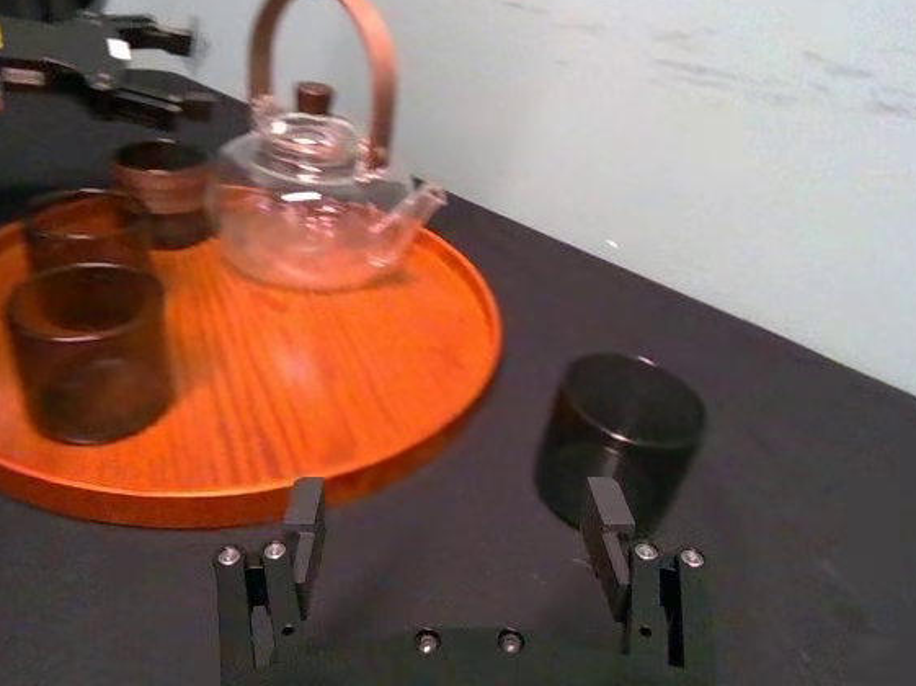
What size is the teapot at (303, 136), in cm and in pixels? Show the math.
Real span ≈ 19.2 cm
Edge pixels: (260, 12), (356, 286)
Span in pixels = sqrt((356 - 260)^2 + (286 - 12)^2) = 290 px
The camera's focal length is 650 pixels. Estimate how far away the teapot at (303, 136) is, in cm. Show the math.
Distance = focal length * real span / span in pixels = 650 * 19.2 / 290 = 43.0 cm
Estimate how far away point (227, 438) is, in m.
0.308
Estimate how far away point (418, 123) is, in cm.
66.0
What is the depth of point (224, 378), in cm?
34.7
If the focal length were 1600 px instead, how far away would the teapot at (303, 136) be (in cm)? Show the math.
Distance = focal length * real span / span in pixels = 1600 * 19.2 / 290 = 105.9 cm
